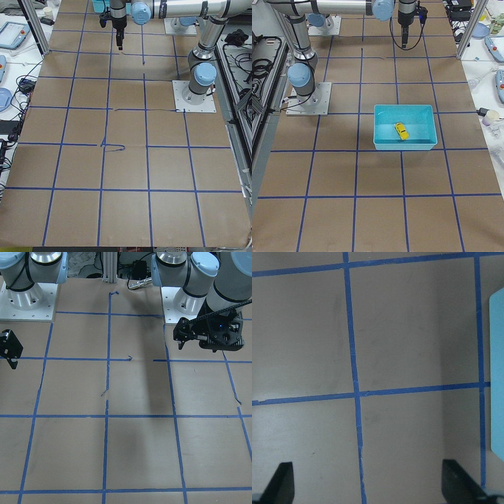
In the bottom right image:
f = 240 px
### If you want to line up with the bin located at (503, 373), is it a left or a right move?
For the bin located at (503, 373), it's right.

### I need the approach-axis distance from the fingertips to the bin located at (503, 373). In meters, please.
0.259 meters forward.

